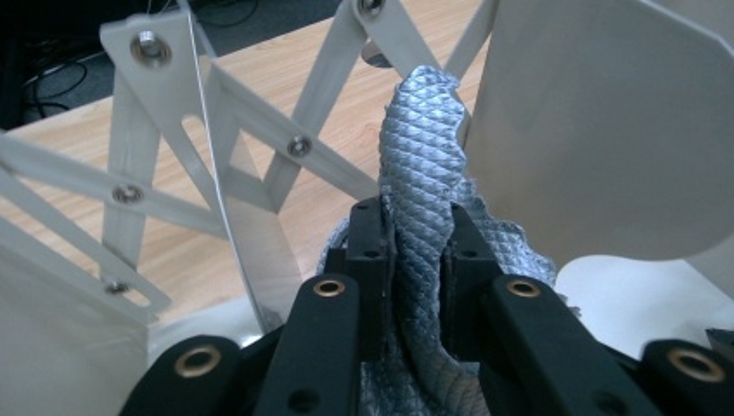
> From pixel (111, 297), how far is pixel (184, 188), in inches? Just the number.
4.3
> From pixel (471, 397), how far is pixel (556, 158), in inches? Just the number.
3.8
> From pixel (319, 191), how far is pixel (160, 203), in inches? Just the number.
5.0
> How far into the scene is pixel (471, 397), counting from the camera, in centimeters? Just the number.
8.2
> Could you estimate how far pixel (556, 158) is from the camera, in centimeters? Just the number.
14.0
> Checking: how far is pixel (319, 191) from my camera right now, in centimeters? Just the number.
25.8
